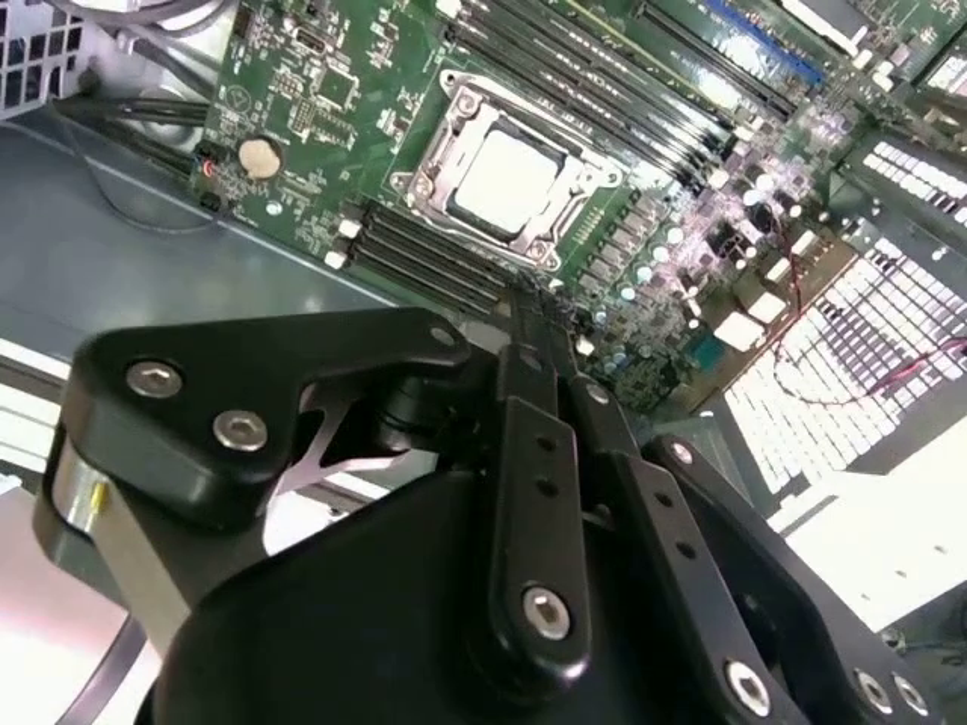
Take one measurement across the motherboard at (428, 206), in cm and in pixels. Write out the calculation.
Real size ≈ 32.3 cm
Opposite edges: (204, 206), (824, 206)
Size in pixels = 824 − 204 = 620 px
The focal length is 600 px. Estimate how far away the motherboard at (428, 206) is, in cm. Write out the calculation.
Depth = focal length × real size ÷ size in pixels = 600 × 32.3 ÷ 620 = 31.3 cm
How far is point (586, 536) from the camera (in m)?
0.089
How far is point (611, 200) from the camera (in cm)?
31.3
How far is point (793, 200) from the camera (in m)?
0.309
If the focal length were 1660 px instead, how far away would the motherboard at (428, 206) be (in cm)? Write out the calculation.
Depth = focal length × real size ÷ size in pixels = 1660 × 32.3 ÷ 620 = 86.5 cm
